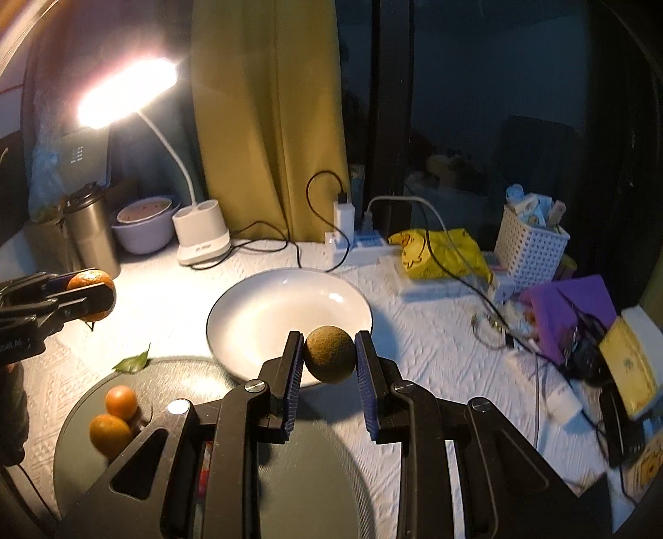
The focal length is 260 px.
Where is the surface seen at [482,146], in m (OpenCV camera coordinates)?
(0.314, -0.256, 0.408)

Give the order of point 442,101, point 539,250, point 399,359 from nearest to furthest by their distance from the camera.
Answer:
point 399,359
point 539,250
point 442,101

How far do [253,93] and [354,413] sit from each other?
414mm

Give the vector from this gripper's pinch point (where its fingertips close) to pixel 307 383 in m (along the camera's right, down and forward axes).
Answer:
(-0.018, 0.056, 0.067)

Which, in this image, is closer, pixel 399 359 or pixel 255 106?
pixel 399 359

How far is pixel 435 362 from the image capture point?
9.60 inches

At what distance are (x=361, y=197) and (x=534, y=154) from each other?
446 millimetres

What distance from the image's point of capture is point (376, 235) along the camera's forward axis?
43.1 cm

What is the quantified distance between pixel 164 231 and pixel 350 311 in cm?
36.6

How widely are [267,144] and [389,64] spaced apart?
251mm

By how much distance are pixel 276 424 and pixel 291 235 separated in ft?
1.388

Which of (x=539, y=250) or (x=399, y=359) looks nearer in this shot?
(x=399, y=359)

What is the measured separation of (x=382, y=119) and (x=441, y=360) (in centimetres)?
38.0

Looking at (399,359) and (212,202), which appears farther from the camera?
(212,202)

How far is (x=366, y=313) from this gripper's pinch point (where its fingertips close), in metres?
0.149

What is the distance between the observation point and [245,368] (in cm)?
22.5

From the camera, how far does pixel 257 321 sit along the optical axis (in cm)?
28.9

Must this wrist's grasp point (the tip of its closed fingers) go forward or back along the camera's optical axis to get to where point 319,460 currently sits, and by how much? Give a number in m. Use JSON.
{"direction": "forward", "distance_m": 0.031}

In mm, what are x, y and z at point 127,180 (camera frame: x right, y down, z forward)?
(-453, -204, 415)

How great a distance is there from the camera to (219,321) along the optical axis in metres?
0.264

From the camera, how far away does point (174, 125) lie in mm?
317

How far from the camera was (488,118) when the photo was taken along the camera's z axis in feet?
1.217

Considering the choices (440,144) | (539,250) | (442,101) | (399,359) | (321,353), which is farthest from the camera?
(440,144)

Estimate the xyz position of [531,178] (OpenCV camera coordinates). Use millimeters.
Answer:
(489, -222, 441)

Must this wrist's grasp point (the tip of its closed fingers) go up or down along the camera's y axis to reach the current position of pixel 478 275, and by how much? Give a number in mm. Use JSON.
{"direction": "up", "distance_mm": 30}

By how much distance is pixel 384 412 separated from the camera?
70 millimetres

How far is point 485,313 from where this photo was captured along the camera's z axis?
0.976 ft
